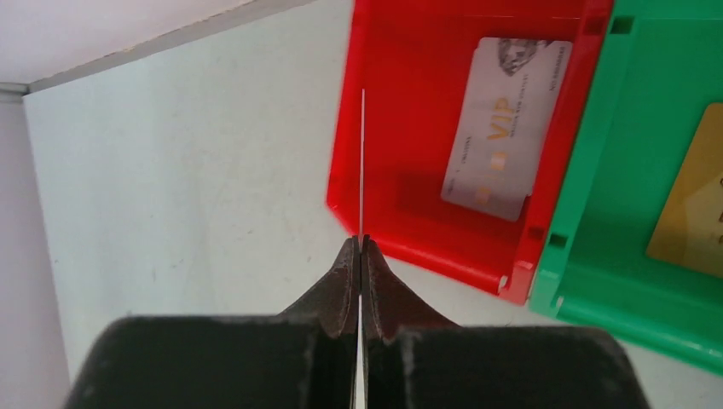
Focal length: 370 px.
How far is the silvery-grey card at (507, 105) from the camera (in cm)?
22.9
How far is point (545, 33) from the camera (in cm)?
22.2
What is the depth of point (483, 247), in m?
0.23
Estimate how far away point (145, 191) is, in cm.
46.2
